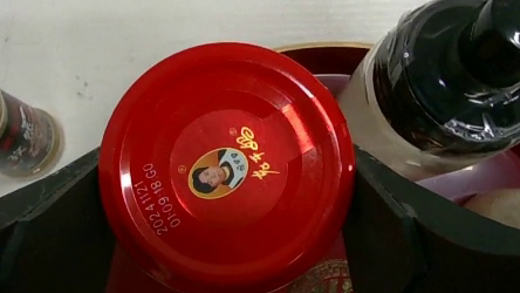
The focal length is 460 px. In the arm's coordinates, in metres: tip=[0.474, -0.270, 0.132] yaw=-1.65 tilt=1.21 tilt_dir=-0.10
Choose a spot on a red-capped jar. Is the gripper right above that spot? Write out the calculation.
Red-capped jar: pixel (227, 165)
Where the gripper would land: (229, 152)
Error right in the image ≈ -0.001 m
Error up in the image ≈ -0.010 m
Image right, in the arm's axes = (cos(yaw), sin(yaw)) = (cos(-1.65), sin(-1.65)) = (-0.079, -0.997)
Image up, in the arm's axes = (-sin(yaw), cos(yaw)) = (0.997, -0.079)
Move = error right · image right + error up · image up = -0.001 · (-0.079, -0.997) + (-0.010) · (0.997, -0.079) = (-0.010, 0.002) m
New position = tip + move = (0.474, -0.270) + (-0.010, 0.002) = (0.464, -0.268) m
Length of the move = √((-0.010)² + 0.002²) = 0.010 m
Lined up (within 0.02 m)? 0.010 < 0.02, so yes
